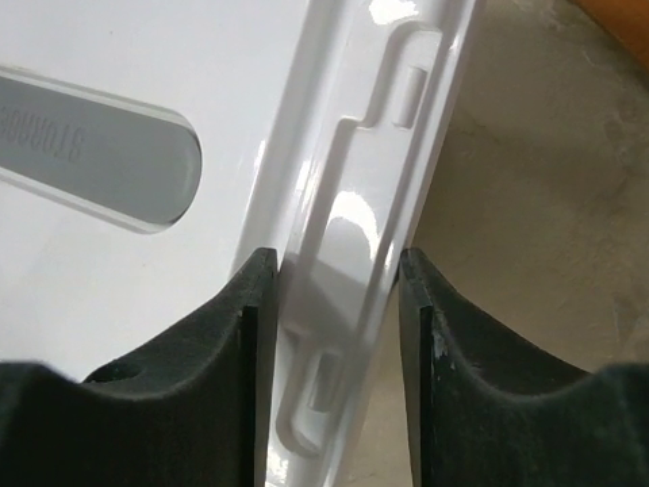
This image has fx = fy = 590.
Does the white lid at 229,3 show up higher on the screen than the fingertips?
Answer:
yes
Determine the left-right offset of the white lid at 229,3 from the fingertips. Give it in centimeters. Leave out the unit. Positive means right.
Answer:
-3
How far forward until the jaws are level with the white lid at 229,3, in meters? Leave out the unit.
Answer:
0.07
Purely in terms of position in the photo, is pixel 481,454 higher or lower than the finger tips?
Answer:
lower
